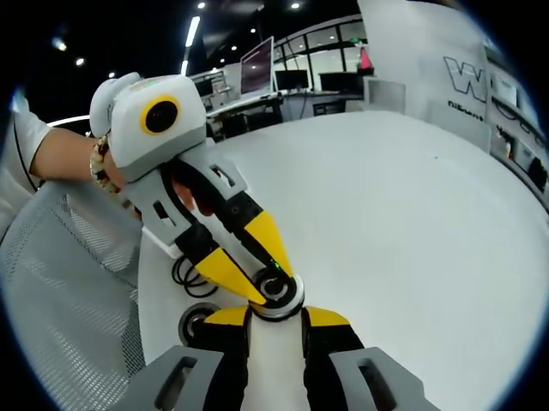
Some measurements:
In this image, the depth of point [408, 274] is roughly 12.4 cm.
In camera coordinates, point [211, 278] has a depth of 10.0 cm.
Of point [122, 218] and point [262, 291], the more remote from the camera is point [122, 218].
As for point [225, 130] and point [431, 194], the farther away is point [225, 130].
